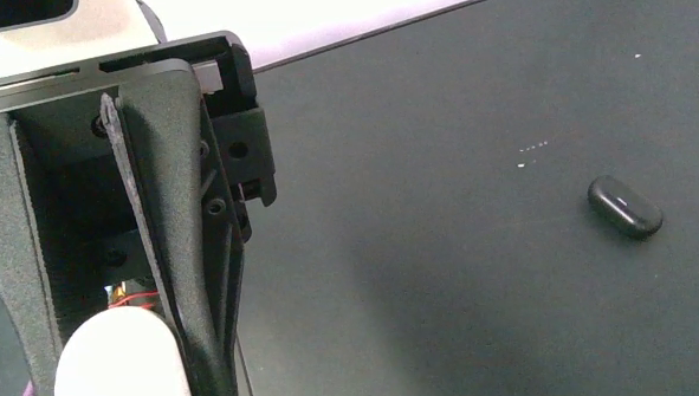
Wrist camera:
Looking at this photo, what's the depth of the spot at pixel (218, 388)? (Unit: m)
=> About 0.116 m from the camera.
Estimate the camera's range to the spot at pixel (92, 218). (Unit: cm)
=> Somewhere near 15.2 cm.
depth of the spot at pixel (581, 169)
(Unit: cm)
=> The spot at pixel (581, 169) sits about 49.9 cm away.
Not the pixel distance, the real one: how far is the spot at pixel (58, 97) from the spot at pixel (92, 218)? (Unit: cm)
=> Around 3.8 cm, point to point.
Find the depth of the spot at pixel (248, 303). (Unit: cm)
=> Maybe 44.8 cm.
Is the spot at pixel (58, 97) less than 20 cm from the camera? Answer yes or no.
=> yes
